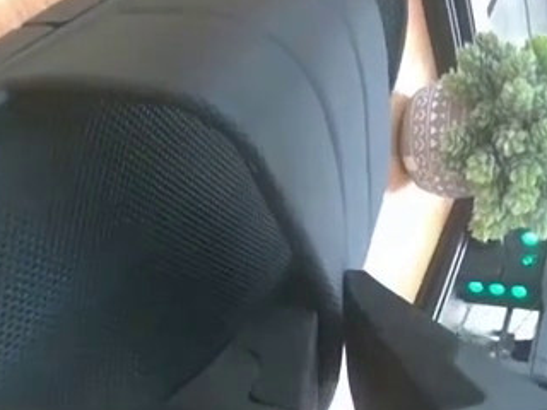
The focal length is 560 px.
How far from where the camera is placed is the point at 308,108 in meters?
0.095

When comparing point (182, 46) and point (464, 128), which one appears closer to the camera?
point (182, 46)

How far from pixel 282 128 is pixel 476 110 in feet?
1.026

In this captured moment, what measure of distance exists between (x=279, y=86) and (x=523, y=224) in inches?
13.63

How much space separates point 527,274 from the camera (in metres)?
3.059

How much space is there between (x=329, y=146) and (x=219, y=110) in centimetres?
2.9

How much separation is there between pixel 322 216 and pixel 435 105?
13.09 inches

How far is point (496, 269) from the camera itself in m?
3.154

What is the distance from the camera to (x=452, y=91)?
385 mm

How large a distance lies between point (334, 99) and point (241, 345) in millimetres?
57

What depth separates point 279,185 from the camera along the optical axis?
3.22 inches

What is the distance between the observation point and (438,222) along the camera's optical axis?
518 millimetres

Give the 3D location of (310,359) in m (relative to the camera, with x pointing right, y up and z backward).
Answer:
(0.005, -0.020, -0.069)

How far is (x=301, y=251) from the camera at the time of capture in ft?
0.286

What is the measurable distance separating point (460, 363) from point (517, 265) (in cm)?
336.0

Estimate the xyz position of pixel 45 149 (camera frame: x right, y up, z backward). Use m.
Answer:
(-0.037, 0.009, -0.088)

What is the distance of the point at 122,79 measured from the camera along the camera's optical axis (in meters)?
0.079

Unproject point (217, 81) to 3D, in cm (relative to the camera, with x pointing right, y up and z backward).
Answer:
(-0.8, 1.8, -8.0)

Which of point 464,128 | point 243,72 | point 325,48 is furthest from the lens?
point 464,128

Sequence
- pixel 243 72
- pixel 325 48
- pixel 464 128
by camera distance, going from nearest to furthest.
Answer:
pixel 243 72, pixel 325 48, pixel 464 128

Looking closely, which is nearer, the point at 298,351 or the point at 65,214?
the point at 298,351

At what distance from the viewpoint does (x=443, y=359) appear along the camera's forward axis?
65 millimetres

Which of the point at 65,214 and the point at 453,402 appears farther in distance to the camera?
the point at 65,214
